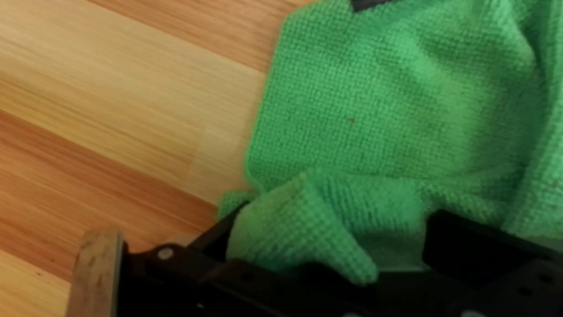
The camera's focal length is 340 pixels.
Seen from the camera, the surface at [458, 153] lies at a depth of 0.137 m.
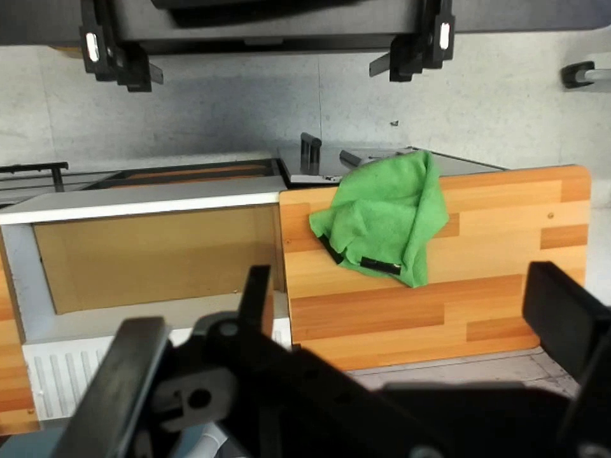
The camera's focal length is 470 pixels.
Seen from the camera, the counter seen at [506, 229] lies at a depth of 0.584 m.
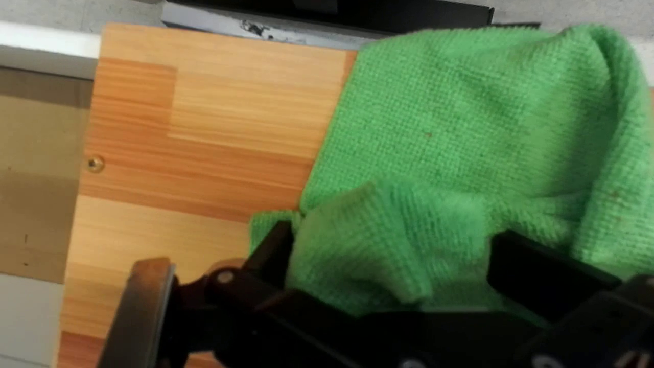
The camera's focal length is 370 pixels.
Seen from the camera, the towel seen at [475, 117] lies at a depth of 0.145 m.
